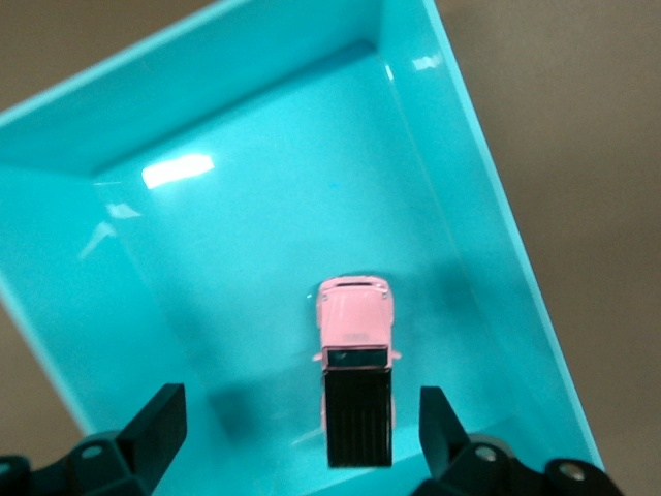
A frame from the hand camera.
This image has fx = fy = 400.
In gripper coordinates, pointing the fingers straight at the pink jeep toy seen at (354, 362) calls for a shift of 2.6 cm right and 2.4 cm down.
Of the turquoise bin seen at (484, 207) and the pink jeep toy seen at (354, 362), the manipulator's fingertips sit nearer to the pink jeep toy.
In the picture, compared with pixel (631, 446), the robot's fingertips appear higher.
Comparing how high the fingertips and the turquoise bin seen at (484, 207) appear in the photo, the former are lower.
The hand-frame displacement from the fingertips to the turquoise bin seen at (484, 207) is 8.6 cm right, 7.6 cm up and 4.1 cm forward.
